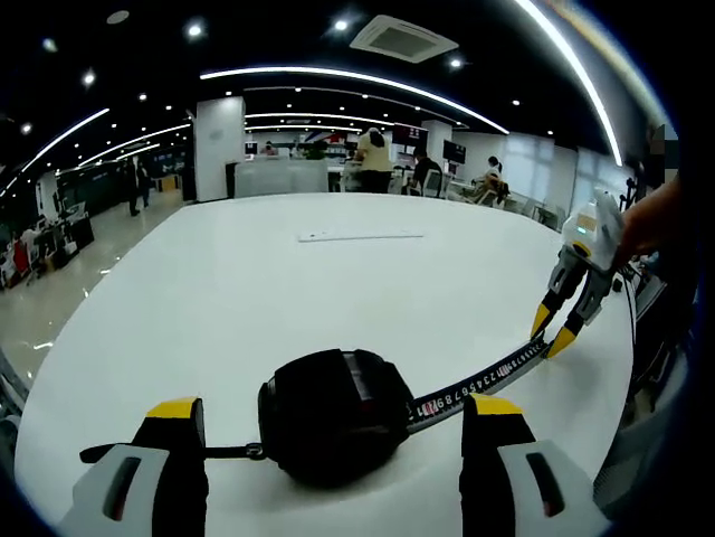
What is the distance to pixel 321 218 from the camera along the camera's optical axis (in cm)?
62.3

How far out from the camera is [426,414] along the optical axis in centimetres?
15.6

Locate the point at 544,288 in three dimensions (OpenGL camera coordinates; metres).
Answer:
(0.419, -0.009, -0.370)

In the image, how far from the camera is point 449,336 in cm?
24.7

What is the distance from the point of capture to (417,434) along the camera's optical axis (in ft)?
0.484

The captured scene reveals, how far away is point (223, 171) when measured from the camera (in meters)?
4.780

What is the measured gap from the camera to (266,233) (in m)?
0.501

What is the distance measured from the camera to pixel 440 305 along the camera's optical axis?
0.298 meters

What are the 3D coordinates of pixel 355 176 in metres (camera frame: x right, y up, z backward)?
(0.132, 1.405, -2.880)

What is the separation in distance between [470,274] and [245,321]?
37.4cm

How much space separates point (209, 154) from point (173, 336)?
20.206 ft

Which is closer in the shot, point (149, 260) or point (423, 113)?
point (149, 260)

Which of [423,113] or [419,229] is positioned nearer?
[419,229]

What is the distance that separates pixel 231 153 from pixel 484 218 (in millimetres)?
5840

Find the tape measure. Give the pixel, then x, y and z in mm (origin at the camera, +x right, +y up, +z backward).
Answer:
(336, 430), at (-4, -63, -89)

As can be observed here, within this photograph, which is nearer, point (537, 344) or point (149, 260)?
point (537, 344)

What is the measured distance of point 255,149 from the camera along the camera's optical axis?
5.296 m

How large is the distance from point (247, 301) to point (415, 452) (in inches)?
9.76
